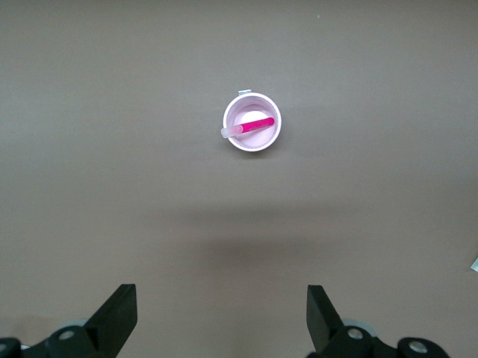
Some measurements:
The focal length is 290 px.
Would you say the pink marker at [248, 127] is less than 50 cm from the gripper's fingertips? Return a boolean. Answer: true
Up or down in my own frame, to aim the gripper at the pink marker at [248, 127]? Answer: up
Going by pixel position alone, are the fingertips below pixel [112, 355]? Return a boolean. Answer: false
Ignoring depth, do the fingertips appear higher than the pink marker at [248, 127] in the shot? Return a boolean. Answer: false
